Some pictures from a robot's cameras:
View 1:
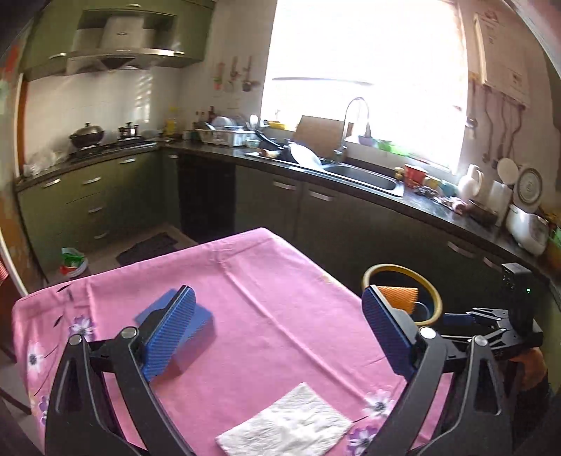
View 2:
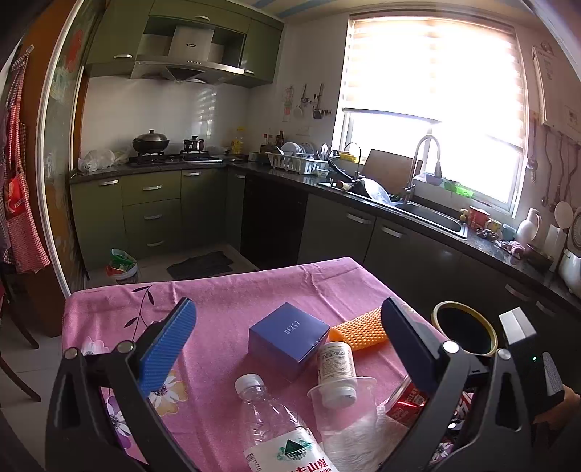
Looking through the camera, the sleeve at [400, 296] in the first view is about 17.6 inches away.
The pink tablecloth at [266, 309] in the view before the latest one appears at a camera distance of 12.9 inches.
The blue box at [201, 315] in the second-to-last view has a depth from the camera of 9.2 inches.
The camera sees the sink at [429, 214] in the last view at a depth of 41.9 inches.
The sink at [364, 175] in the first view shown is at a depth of 43.6 inches.
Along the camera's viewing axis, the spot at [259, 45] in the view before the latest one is 50.2 inches out.
